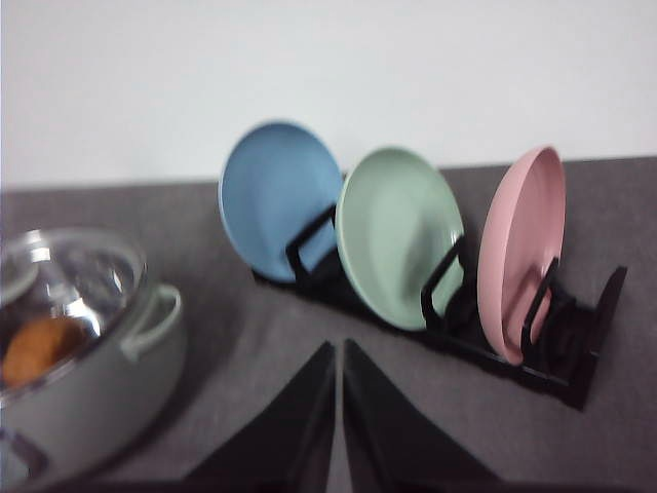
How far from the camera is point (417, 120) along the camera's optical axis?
75.8cm

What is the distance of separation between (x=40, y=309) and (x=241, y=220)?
25.0 centimetres

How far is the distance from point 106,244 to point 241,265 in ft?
0.627

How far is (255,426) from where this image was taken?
3.23 inches

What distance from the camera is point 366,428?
0.082 meters

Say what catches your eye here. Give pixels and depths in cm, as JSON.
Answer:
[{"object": "potato", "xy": [42, 348], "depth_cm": 43.7}, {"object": "black rack", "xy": [535, 359], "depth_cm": 43.2}, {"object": "green plate", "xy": [400, 236], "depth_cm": 52.1}, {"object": "steamer", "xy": [91, 401], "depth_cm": 38.0}]

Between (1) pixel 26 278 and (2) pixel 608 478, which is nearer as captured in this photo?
(2) pixel 608 478

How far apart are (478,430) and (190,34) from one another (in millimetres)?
695

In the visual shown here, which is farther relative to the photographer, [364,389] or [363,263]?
[363,263]

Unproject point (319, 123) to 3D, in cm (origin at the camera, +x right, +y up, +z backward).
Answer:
(-3.0, 20.7, -78.9)

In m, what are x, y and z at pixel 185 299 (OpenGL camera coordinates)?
(-0.201, -0.072, -0.615)

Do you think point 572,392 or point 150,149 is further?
point 150,149

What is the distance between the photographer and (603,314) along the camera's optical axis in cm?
40.4

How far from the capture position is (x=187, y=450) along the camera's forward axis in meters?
0.441

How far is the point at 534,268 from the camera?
19.82 inches

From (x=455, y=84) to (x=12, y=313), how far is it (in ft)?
2.169

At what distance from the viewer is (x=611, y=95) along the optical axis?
2.249 feet

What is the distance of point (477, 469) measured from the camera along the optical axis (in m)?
0.071
